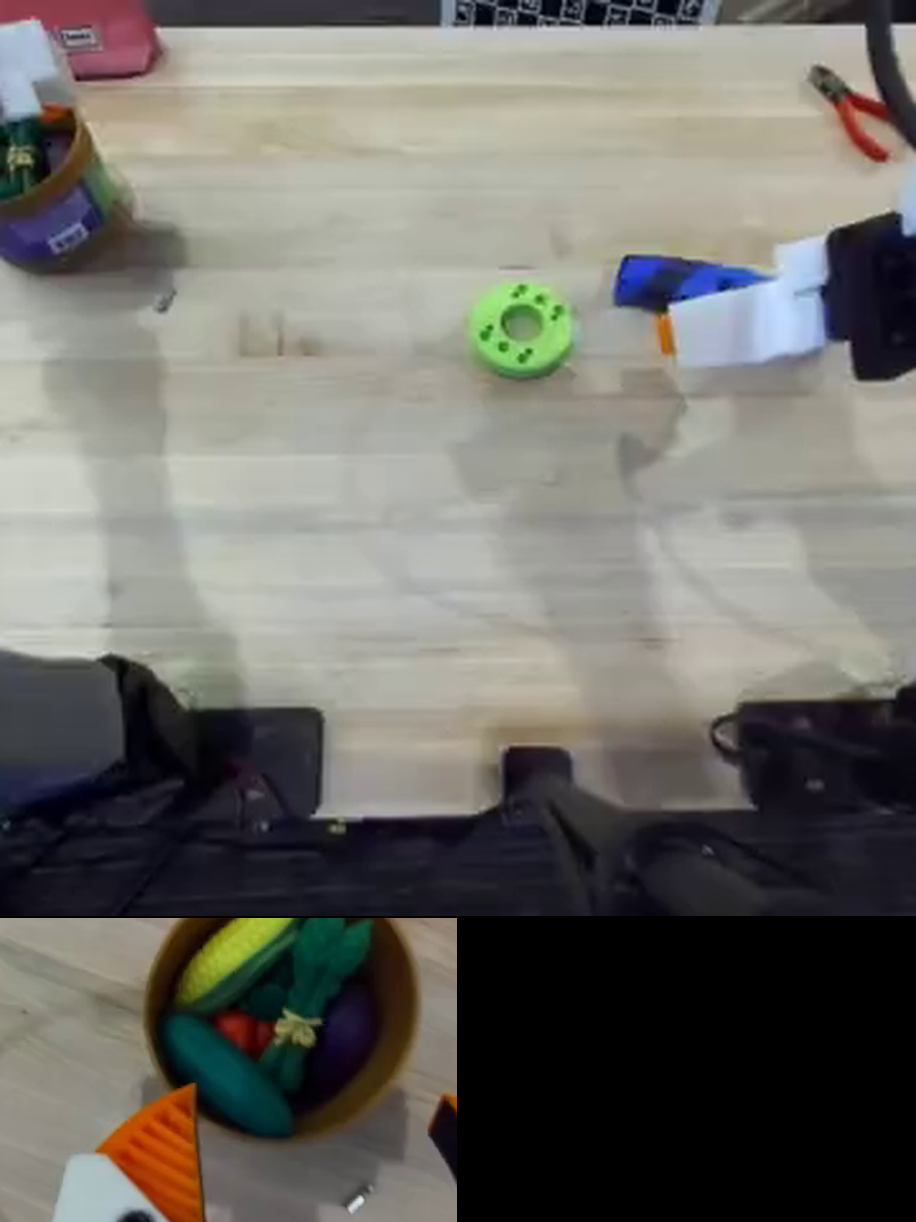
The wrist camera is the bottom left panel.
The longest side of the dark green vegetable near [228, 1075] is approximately 4 inches.
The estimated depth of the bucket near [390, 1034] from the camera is 11 inches.
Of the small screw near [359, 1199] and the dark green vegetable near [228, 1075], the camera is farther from the small screw.
